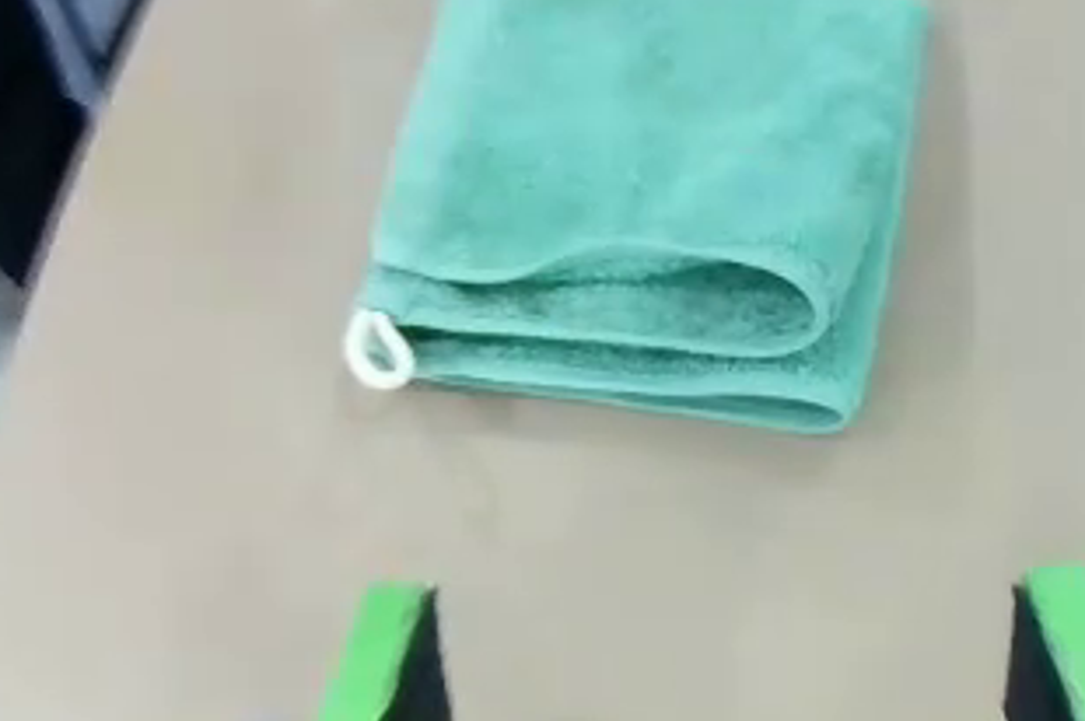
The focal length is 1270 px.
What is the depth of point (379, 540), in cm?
39.1
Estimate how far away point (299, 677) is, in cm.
37.0
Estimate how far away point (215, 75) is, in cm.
49.7
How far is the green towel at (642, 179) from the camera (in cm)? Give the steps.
Real size ≈ 17.6 cm
Endpoints: (396, 147), (899, 214)
Apparent size = sqrt((899 - 396)^2 + (214 - 147)^2) = 507 px
Distance from the camera = focal length * real size / apparent size = 1270 * 17.6 / 507 = 44.1 cm
